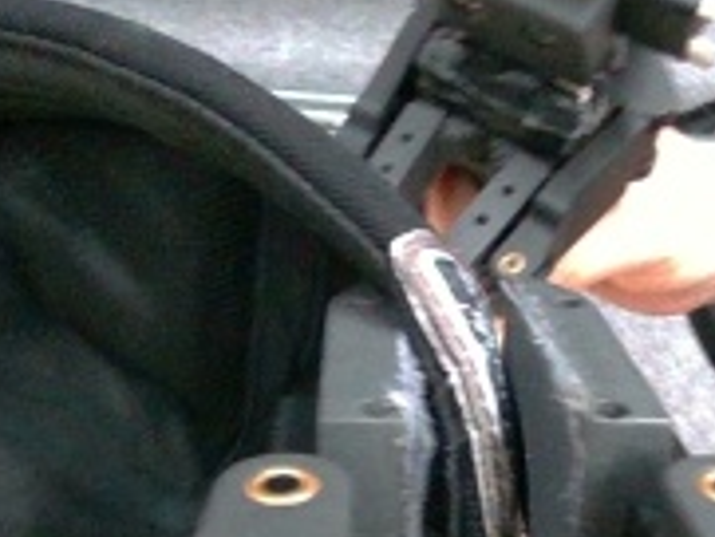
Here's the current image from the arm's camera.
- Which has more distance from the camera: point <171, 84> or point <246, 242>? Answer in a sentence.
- Point <246, 242> is the more distant one.
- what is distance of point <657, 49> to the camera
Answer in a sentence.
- I'd estimate 8.4 inches.
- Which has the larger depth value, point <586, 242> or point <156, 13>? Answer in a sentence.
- It's point <156, 13>.
